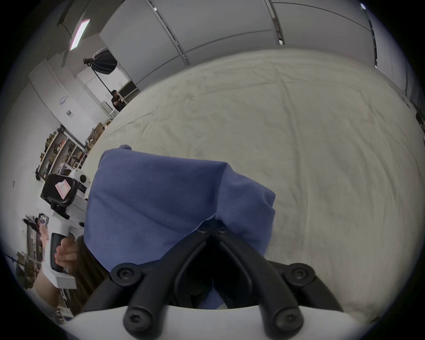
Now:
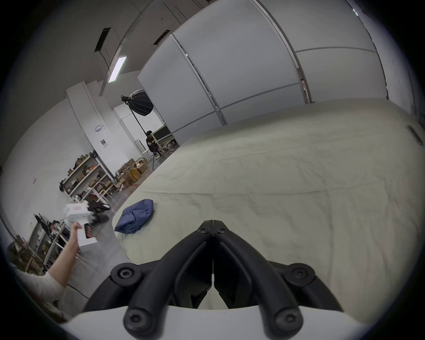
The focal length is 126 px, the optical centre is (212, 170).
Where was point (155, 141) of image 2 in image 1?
[121, 99]
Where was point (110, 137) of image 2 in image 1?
[75, 106]
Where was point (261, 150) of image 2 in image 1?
[209, 70]
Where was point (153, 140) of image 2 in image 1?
[119, 98]
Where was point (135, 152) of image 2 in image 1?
[102, 115]
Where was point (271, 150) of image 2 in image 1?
[218, 68]
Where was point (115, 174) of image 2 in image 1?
[85, 143]
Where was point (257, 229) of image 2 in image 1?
[178, 127]
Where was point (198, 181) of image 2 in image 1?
[142, 109]
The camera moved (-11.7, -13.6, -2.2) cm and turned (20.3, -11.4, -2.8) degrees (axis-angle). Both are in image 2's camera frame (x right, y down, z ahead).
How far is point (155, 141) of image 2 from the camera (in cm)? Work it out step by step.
Match in image 1: (121, 99)
Lens distortion: too large to triangulate
Depth by eye ≈ 422.1 cm
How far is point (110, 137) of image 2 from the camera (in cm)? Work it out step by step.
Match in image 1: (75, 106)
Lens distortion: too large to triangulate
Depth by eye ≈ 422.6 cm
